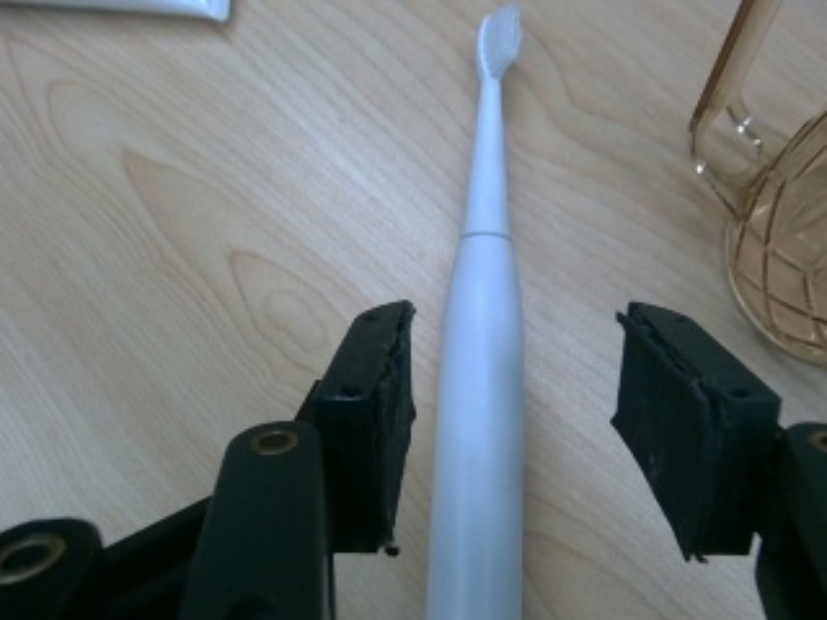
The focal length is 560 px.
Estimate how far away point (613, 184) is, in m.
0.188
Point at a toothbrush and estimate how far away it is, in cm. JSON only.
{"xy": [476, 554], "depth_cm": 14.5}
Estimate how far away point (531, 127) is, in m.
0.194
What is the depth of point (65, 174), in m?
0.194
